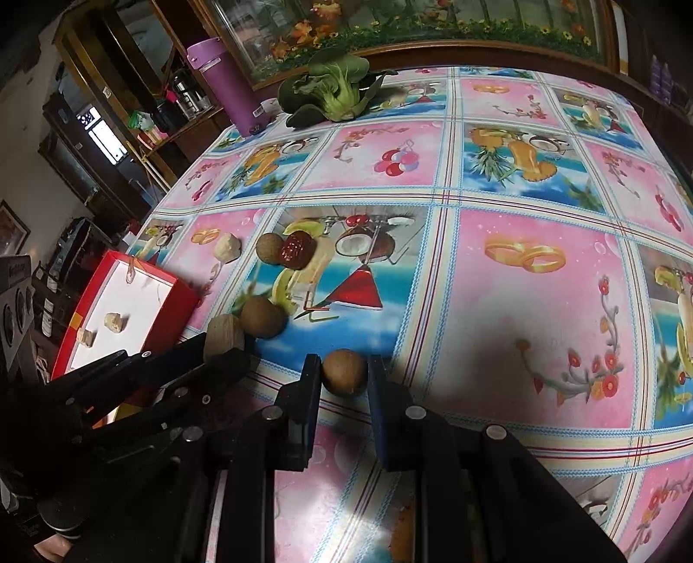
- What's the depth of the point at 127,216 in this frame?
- Depth: 102.1 inches.
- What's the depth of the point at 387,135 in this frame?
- Depth: 9.4 inches.
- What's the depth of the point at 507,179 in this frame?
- Depth: 6.3 inches.
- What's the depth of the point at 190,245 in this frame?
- Depth: 10.0 inches.
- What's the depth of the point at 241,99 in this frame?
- Depth: 13.6 inches.
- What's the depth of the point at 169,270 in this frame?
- Depth: 9.8 inches.
